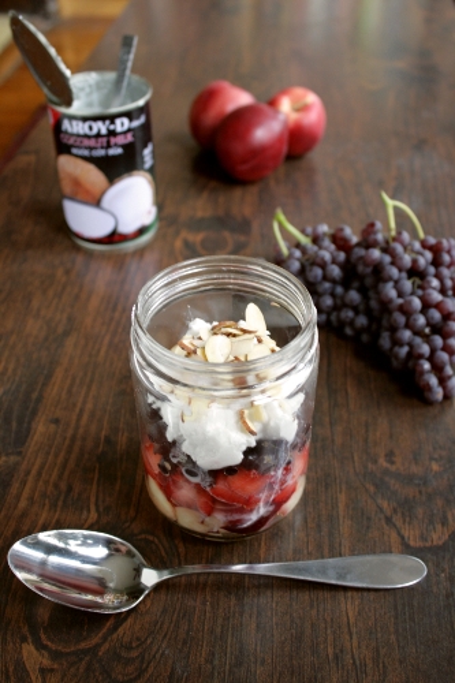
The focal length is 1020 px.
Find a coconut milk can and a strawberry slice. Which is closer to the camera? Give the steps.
Coconut milk can: at (107, 163), depth ≈ 62.0 cm
Strawberry slice: at (241, 488), depth ≈ 43.9 cm
Depths: 43.9 < 62.0
Closer to the camera: strawberry slice
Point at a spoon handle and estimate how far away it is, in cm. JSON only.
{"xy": [316, 570], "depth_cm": 44.4}
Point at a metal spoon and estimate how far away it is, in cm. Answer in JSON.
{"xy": [131, 579], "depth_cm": 44.1}
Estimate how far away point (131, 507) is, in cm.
47.9
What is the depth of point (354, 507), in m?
0.479
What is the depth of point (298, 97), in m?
0.774
